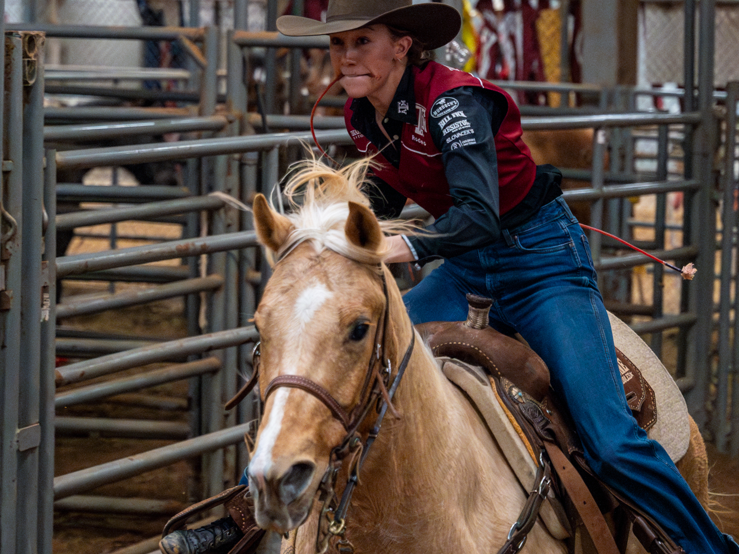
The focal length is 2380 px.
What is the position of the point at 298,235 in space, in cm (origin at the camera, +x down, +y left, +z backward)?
(-8, 14, -454)

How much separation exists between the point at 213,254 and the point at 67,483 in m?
2.48

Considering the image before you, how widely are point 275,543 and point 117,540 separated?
1.97m

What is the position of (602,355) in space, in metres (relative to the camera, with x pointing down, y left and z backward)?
(0.20, -0.58, -5.94)

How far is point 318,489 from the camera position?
4.18 metres

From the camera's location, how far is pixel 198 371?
30.4 ft

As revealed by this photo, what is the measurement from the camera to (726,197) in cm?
1384

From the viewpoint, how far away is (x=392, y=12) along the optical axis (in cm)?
526

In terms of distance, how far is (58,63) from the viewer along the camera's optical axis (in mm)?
32218

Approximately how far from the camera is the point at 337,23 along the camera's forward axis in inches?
210

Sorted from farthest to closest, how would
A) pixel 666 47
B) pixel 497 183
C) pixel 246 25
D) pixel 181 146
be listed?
pixel 666 47
pixel 246 25
pixel 181 146
pixel 497 183

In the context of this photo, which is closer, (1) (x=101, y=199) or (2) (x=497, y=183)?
(2) (x=497, y=183)

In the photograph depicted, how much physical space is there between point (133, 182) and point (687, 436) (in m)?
23.0

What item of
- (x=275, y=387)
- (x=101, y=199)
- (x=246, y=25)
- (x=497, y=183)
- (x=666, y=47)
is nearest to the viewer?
(x=275, y=387)

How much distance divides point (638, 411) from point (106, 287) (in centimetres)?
1646

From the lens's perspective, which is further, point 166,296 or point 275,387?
point 166,296

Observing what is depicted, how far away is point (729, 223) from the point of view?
45.8 feet

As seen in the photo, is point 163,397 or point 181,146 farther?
point 163,397

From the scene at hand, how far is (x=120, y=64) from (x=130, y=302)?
2412 centimetres

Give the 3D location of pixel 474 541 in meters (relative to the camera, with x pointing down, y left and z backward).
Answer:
(0.58, -0.23, -5.21)

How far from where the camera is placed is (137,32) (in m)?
11.5

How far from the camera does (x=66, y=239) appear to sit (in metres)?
13.9

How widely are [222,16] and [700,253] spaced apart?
17.1m
